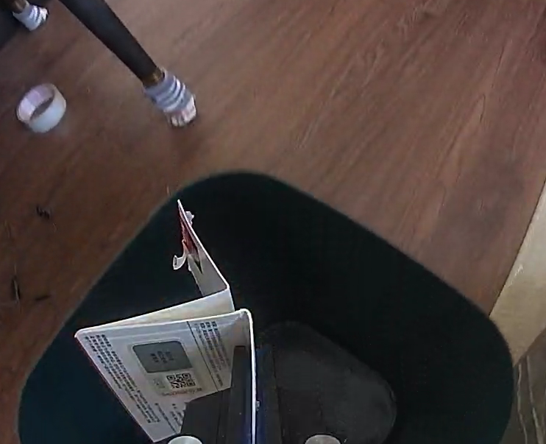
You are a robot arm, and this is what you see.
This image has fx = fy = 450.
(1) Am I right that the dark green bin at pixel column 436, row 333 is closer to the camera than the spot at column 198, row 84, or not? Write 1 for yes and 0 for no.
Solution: 1
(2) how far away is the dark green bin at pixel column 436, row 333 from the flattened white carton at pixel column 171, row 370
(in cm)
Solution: about 17.3 centimetres
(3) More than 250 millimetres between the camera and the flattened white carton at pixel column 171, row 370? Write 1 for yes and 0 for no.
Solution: 0
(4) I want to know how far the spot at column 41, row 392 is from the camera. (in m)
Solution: about 0.222 metres
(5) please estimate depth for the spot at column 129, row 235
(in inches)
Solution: about 22.8 inches
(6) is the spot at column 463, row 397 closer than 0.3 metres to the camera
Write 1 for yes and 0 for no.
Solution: 1
